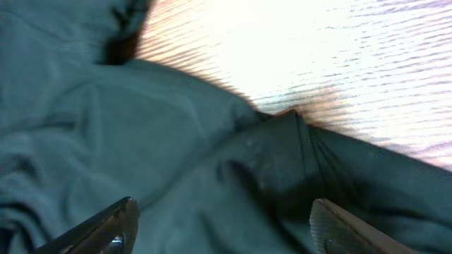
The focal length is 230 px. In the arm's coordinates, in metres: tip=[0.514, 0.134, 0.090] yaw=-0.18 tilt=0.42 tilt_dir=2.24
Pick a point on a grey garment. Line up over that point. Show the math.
Grey garment: at (124, 130)
Spot straight below the gripper: (256, 159)
Error right in the picture ≈ -0.138 m
Error up in the picture ≈ 0.008 m
Picture right, in the arm's axes = (cos(yaw), sin(yaw)) = (cos(-0.18), sin(-0.18)) = (0.984, -0.179)
Picture up, in the arm's axes = (-sin(yaw), cos(yaw)) = (0.179, 0.984)
Move = error right · picture right + error up · picture up = -0.138 · (0.984, -0.179) + 0.008 · (0.179, 0.984) = (-0.134, 0.033) m
Goal = tip + move = (0.514, 0.134) + (-0.134, 0.033) = (0.380, 0.167) m
Distance to move = √((-0.134)² + 0.033²) = 0.138 m
Already lined up (within 0.02 m)? 0.138 ≥ 0.02, so no
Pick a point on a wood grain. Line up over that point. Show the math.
Wood grain: at (341, 59)
Spot straight below the gripper: (256, 159)
Error right in the picture ≈ 0.052 m
Error up in the picture ≈ 0.070 m
Picture right, in the arm's axes = (cos(yaw), sin(yaw)) = (cos(-0.18), sin(-0.18)) = (0.984, -0.179)
Picture up, in the arm's axes = (-sin(yaw), cos(yaw)) = (0.179, 0.984)
Move = error right · picture right + error up · picture up = 0.052 · (0.984, -0.179) + 0.070 · (0.179, 0.984) = (0.064, 0.060) m
Goal = tip + move = (0.514, 0.134) + (0.064, 0.060) = (0.578, 0.194) m
Distance to move = √(0.064² + 0.060²) = 0.088 m
Already lined up (within 0.02 m)? 0.088 ≥ 0.02, so no
